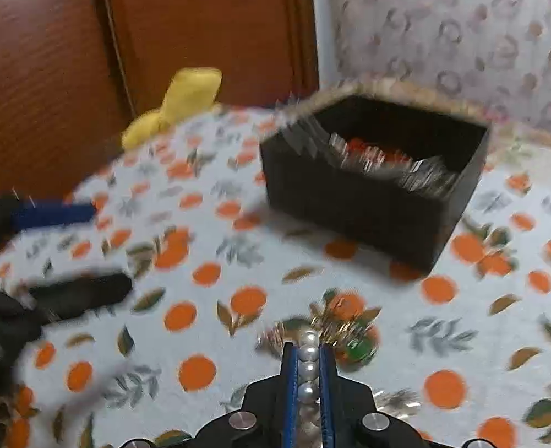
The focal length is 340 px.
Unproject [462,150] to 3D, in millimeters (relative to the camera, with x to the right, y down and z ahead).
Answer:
(148, -64, 241)

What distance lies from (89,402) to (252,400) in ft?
0.42

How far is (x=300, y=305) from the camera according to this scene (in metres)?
0.18

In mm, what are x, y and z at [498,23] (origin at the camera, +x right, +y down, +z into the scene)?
(1159, -1163, 1324)

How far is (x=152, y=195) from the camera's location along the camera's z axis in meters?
0.31

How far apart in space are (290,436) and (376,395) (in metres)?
0.08

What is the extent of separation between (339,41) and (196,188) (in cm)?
216.5

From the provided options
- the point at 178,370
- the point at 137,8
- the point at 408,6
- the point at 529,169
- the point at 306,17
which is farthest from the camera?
the point at 408,6

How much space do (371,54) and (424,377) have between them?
87.80 inches

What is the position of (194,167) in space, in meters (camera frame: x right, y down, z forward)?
(-0.083, -0.059, 0.337)

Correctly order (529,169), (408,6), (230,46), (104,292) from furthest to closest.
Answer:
(408,6) → (230,46) → (529,169) → (104,292)

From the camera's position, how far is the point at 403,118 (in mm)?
268

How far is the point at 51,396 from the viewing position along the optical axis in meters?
0.15

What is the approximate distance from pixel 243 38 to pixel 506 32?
144.2 centimetres

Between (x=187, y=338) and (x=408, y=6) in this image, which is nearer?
(x=187, y=338)

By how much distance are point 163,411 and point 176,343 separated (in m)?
0.04

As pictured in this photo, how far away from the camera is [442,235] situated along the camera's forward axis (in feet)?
0.56

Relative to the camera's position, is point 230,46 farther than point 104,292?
Yes

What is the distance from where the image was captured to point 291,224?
0.24m

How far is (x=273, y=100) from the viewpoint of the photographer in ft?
4.05

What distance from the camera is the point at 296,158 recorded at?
206 millimetres

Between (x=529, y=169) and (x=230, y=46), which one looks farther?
(x=230, y=46)

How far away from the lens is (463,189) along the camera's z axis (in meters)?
0.18
